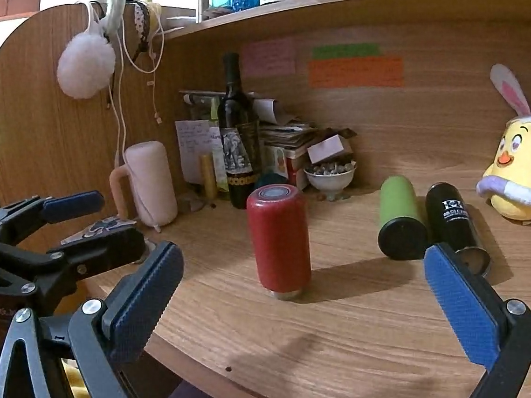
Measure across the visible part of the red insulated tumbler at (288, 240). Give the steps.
True span ≈ 5.7 cm
Edge pixels: (253, 244), (308, 239)
Span in the image = sqrt((308 - 253)^2 + (244 - 239)^2) = 55 px
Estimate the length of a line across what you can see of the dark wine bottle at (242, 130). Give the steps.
True span ≈ 7.0 cm
Edge pixels: (220, 133), (258, 128)
Span in the image = sqrt((258 - 220)^2 + (133 - 128)^2) = 38 px
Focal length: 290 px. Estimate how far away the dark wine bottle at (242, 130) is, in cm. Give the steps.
Distance from the camera = focal length * true span / span in the image = 290 * 7.0 / 38 = 53.4 cm
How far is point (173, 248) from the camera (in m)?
0.099
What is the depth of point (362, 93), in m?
0.583
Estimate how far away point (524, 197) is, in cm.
32.6
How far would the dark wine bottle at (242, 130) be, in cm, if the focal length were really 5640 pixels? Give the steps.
Distance from the camera = focal length * true span / span in the image = 5640 * 7.0 / 38 = 1038.9 cm
